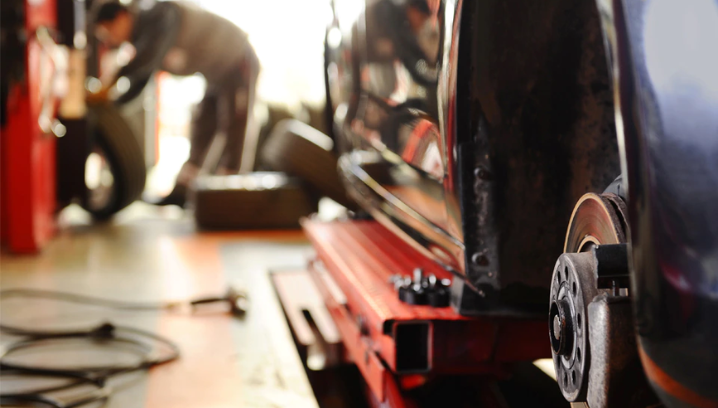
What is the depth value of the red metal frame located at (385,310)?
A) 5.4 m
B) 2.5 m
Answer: B
